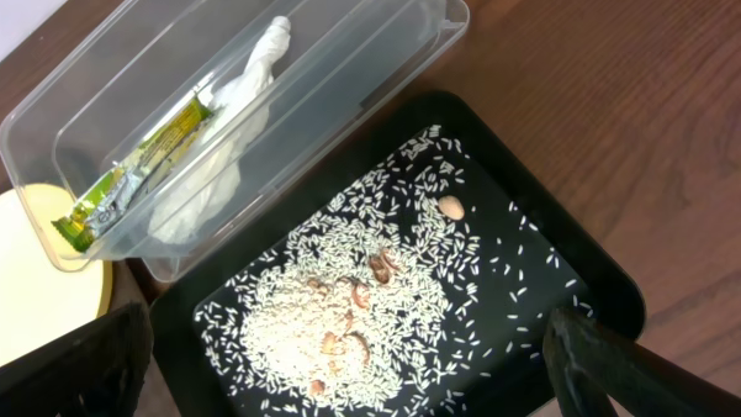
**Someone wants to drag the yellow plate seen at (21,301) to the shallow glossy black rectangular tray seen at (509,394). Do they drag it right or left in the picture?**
right

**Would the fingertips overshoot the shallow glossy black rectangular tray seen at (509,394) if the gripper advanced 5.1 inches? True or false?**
True.

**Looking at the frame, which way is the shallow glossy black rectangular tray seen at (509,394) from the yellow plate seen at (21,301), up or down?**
down

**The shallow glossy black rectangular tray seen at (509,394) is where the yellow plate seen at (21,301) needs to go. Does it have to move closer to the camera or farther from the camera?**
closer

